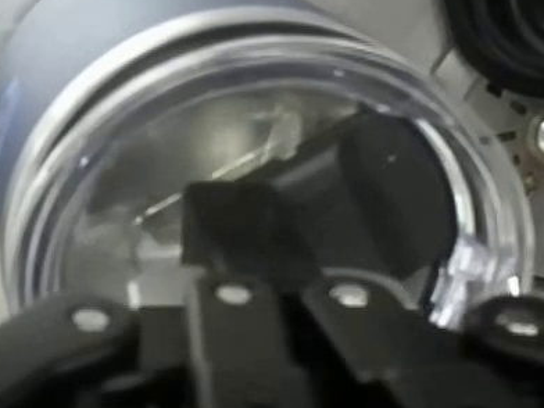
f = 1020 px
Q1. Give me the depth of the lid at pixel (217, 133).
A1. It's about 18 cm away.

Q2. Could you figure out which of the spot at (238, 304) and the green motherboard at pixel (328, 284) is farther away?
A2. I don't see any green motherboard in this image.

